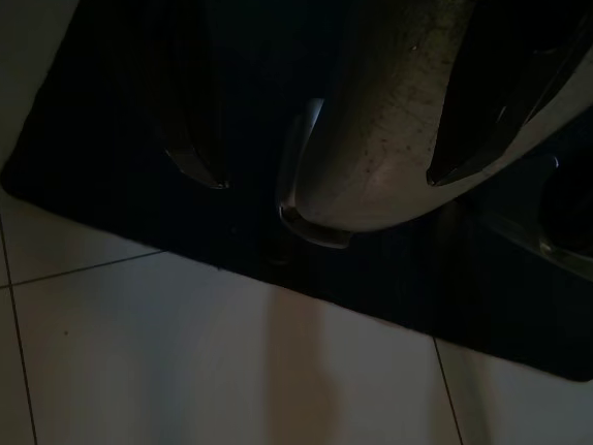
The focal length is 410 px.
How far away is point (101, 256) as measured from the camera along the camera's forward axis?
0.579m

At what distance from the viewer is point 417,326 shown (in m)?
0.637

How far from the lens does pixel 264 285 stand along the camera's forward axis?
606 millimetres

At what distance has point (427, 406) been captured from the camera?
0.626 metres

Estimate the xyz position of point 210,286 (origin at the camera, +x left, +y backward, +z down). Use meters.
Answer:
(0.125, -0.595, 0.093)

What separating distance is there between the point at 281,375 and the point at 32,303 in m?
0.362

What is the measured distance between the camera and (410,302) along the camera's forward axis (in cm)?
64.0

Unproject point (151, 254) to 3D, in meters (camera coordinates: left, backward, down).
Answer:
(0.209, -0.589, 0.046)

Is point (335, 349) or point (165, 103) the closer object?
point (165, 103)

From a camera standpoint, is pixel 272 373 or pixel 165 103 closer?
pixel 165 103

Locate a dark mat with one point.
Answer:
[118,212]

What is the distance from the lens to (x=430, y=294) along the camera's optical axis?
2.117 ft

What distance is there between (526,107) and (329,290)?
557 mm

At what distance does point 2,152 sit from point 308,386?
0.559m

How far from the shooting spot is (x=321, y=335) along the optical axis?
0.607 meters

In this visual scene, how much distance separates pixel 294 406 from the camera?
1.931 feet

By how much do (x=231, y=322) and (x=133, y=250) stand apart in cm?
17.5
